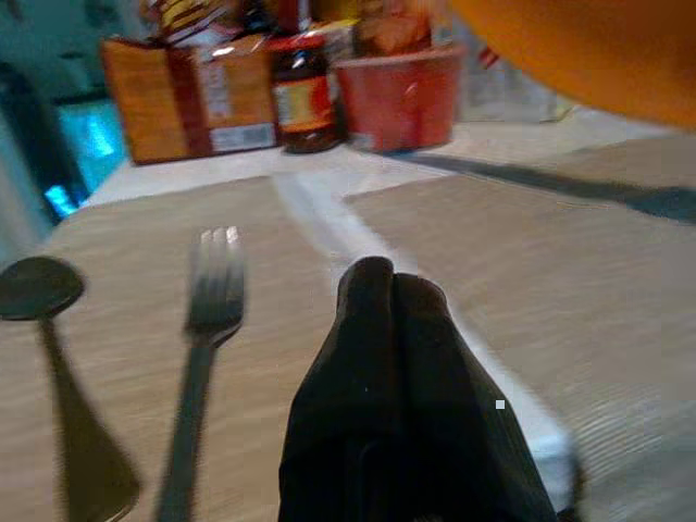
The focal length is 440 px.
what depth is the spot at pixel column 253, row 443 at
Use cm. Roughly 13.6 cm.
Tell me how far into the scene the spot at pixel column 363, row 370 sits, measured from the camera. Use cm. Maybe 6.5 cm.
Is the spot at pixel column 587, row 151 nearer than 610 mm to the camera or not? yes
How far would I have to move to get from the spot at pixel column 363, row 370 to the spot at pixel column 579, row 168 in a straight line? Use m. Straight line: 0.321 m.
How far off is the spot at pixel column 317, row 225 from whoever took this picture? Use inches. Roughly 11.1 in.
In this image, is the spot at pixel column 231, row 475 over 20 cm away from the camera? no
